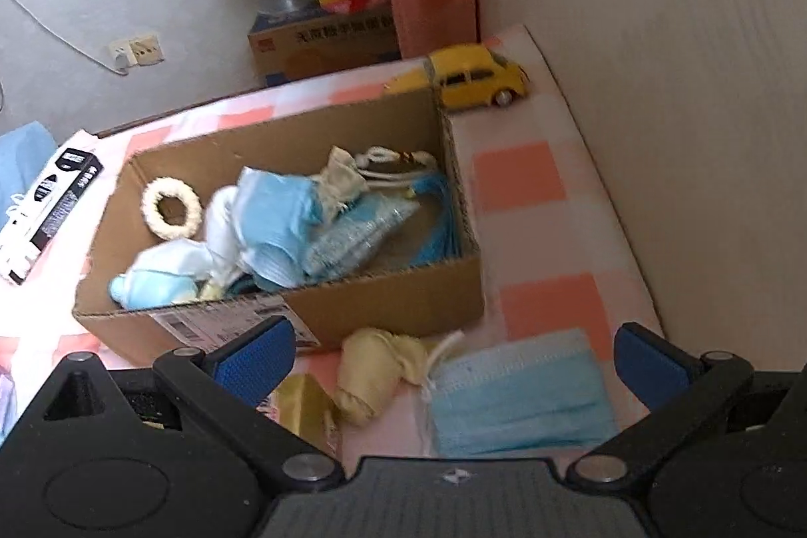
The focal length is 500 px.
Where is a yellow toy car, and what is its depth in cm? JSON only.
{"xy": [467, 75], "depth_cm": 37.8}
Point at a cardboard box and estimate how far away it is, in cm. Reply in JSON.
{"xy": [427, 300], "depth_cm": 23.9}
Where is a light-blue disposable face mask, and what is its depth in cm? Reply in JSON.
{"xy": [534, 393], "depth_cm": 21.1}
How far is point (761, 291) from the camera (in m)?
0.16
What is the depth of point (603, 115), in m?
0.32
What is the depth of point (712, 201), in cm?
19.4
